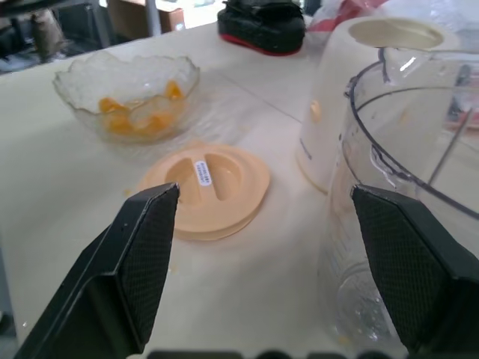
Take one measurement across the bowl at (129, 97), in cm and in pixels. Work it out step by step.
True size ≈ 17.3 cm
Edges: (57, 92), (196, 102)
Size in pixels = sqrt((196 - 57)^2 + (102 - 92)^2) = 139 px
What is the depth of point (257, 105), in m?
0.456
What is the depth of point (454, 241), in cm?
6.4
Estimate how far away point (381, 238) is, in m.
0.082
